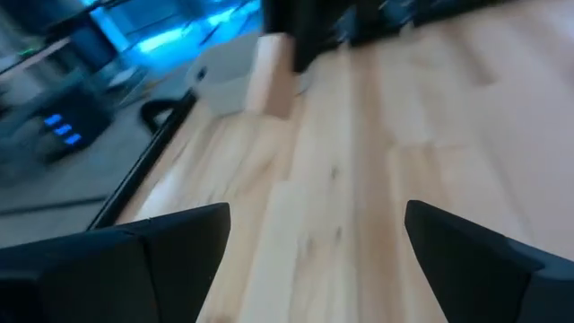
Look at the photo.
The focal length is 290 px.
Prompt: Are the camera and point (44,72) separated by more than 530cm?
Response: no

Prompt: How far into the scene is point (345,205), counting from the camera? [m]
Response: I'd estimate 0.282m.

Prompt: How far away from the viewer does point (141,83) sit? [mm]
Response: 3648mm.

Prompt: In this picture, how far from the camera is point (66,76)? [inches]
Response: About 117.5in.

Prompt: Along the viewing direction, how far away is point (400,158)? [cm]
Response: About 30.1cm.

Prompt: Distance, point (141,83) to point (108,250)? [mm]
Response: My estimate is 4175mm.

